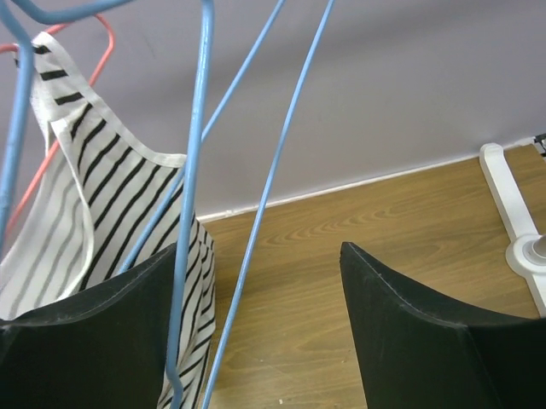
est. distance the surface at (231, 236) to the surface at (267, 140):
19.4 cm
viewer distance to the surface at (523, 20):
36.1 cm
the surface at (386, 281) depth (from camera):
9.6 cm
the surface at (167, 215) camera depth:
36.0 cm
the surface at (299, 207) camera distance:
57.7 cm
